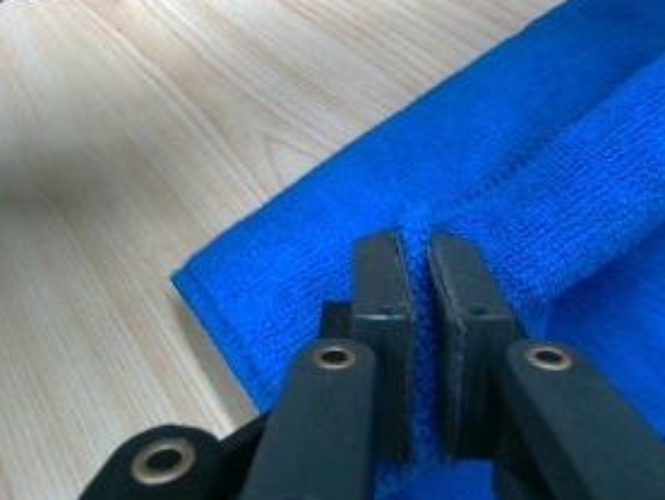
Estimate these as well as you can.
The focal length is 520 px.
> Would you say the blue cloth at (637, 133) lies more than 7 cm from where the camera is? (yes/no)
yes
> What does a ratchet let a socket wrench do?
It lets the wrench turn a fastener in one direction while the handle swings back freely in the other.
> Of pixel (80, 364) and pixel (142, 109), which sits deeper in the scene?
Looks like pixel (142, 109).
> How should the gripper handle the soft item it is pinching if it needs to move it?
Keep a firm pinch on the fold and lift slowly so the fabric doesn't slip or snag.
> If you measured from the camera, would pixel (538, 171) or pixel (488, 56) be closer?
Should be pixel (538, 171).
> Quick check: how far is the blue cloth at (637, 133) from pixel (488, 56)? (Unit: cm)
About 8.6 cm, straight-line.
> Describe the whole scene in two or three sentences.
A black two-jaw gripper is pinching a fold of a bright blue, fuzzy cloth. The cloth lies folded on a light surface with a wood-grain pattern. A soft shadow falls on the surface at the left.
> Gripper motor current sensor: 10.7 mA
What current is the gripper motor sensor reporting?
10.7 mA
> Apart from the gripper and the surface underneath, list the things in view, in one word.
Towel
